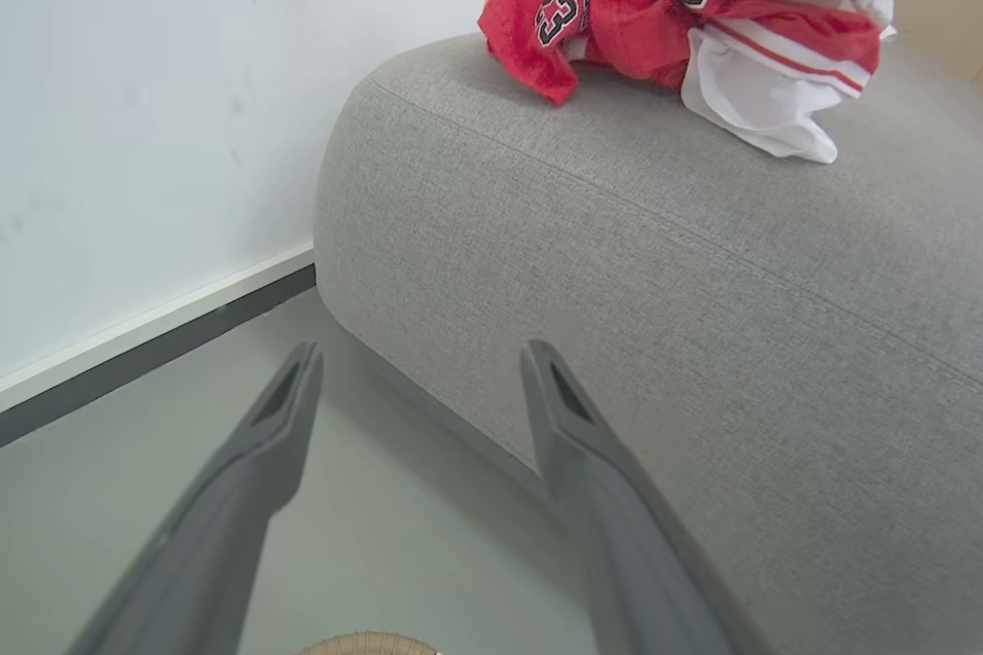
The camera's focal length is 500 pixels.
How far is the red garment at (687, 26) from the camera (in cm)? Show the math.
Real size ≈ 23.0 cm
Endpoints: (480, 26), (875, 26)
Size in the image = 875 - 480 = 395 px
Depth = focal length * real size / size in the image = 500 * 23.0 / 395 = 29.1 cm
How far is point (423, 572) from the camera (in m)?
0.437
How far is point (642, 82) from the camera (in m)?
0.349
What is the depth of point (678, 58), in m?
0.300
